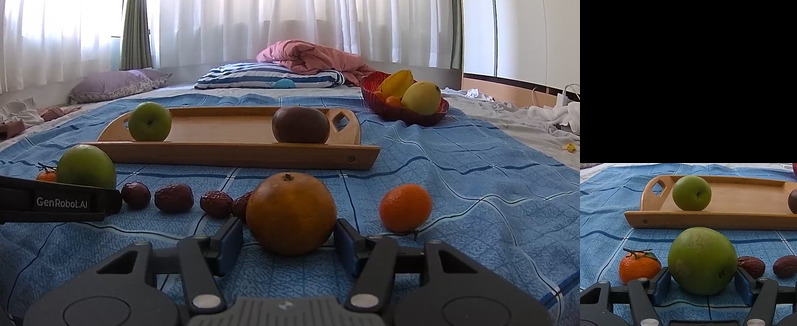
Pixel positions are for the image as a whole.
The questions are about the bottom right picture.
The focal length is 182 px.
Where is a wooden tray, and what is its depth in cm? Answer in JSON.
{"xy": [729, 222], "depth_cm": 25.0}
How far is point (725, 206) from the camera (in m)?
0.322
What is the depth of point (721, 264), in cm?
12.8
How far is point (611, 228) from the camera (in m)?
0.242
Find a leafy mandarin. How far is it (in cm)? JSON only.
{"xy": [639, 267], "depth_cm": 14.2}
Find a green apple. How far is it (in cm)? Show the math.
Position in the image: (691, 193)
Edge pixels: (672, 193), (711, 193)
Size in the image = 711 - 672 = 39 px
Physical size ≈ 6.0 cm
Depth = focal length * physical size / size in the image = 182 * 6.0 / 39 = 28.0 cm
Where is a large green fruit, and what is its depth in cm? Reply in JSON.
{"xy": [702, 261], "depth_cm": 12.5}
